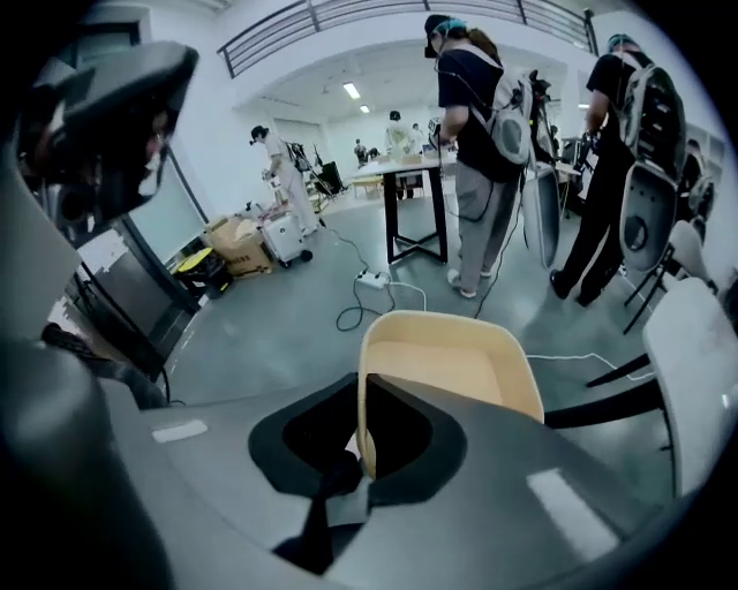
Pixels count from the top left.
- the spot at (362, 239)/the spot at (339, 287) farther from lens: The spot at (362, 239)
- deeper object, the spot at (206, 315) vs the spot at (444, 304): The spot at (206, 315)
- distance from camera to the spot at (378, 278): 1.28m
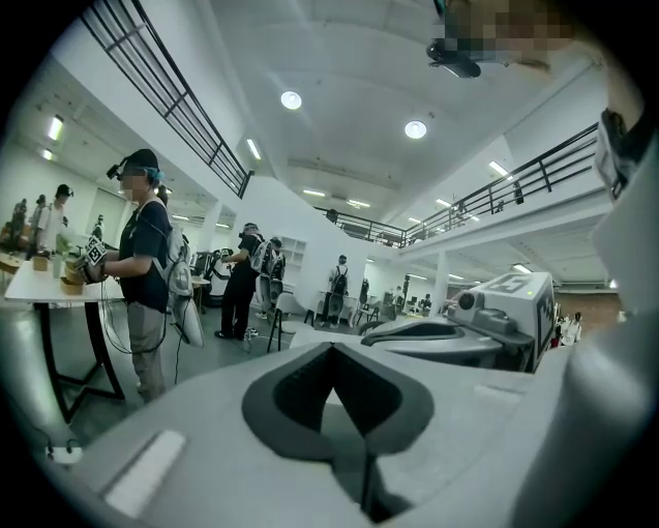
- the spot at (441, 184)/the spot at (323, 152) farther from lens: The spot at (323, 152)
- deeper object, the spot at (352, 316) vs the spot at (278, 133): The spot at (278, 133)
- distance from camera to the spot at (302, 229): 3.99m
